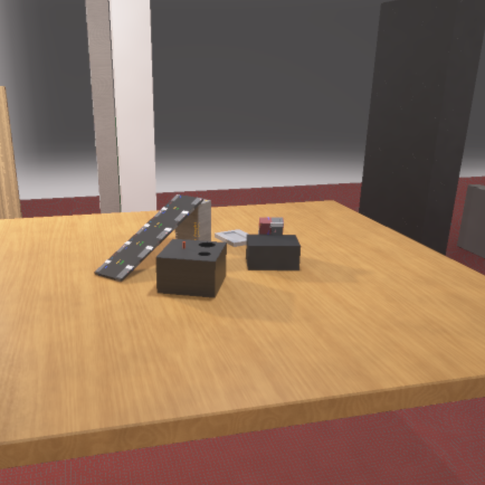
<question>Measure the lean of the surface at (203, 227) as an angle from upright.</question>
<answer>roughly 0°</answer>
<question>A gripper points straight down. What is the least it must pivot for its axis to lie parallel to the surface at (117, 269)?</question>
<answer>roughly 69°</answer>
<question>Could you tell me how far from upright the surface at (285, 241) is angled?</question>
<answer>roughly 88°</answer>
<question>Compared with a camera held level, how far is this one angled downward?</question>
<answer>roughly 17°</answer>
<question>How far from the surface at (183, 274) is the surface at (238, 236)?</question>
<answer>roughly 30.2 cm</answer>
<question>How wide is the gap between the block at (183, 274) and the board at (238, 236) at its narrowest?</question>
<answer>roughly 15.2 cm</answer>
